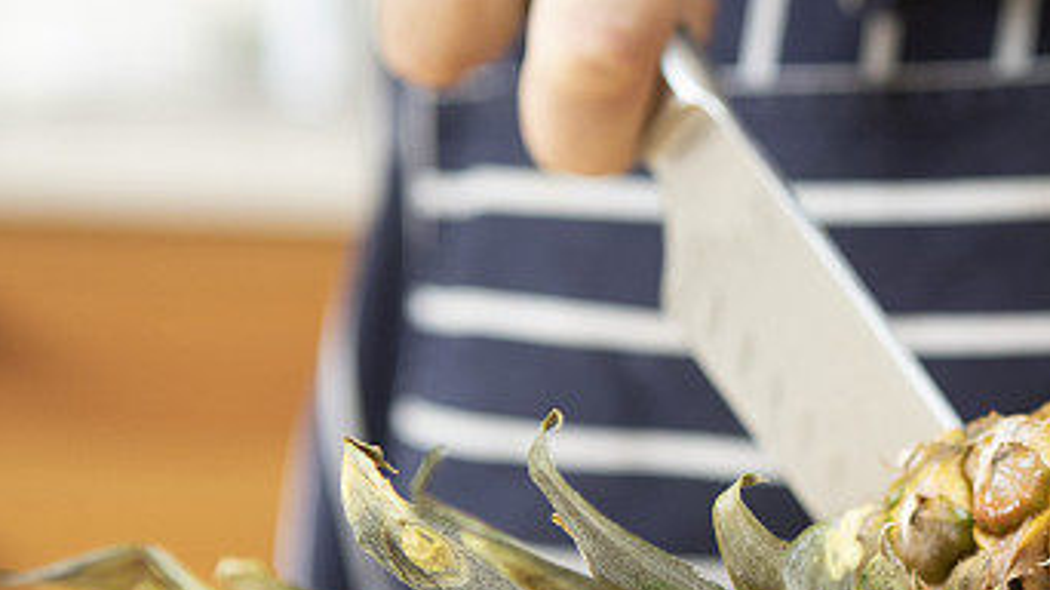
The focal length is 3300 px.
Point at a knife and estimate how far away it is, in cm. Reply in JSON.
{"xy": [778, 305], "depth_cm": 61.5}
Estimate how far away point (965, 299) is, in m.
0.722
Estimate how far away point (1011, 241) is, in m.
0.722
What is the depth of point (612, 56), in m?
0.620
